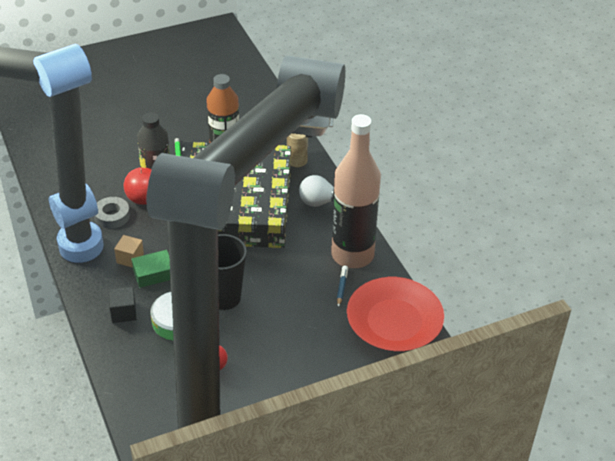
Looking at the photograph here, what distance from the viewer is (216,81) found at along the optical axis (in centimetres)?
201.3

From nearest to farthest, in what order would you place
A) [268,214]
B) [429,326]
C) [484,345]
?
[484,345] < [429,326] < [268,214]

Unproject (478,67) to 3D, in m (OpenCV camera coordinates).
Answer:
(0.581, -0.552, 3.676)

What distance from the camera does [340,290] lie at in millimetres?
1845

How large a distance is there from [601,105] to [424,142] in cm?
62.6

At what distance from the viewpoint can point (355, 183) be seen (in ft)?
5.78

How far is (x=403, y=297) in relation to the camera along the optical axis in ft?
6.04

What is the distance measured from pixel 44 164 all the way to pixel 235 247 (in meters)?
0.50

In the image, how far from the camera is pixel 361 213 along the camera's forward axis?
1803 millimetres

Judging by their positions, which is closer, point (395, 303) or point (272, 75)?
point (395, 303)

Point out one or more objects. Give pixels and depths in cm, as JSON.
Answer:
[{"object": "bottle", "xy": [221, 107], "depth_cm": 203.0}, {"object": "pencil", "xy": [342, 284], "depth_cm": 185.5}]

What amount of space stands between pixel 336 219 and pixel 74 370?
1164 millimetres

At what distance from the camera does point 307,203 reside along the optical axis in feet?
6.51

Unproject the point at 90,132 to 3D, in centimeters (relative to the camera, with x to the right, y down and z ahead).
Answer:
(-43.1, -19.4, 214.6)

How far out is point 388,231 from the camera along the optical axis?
122.44 inches

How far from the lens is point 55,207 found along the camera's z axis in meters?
1.82

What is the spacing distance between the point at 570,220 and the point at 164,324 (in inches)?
68.05

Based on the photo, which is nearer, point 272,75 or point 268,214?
point 268,214
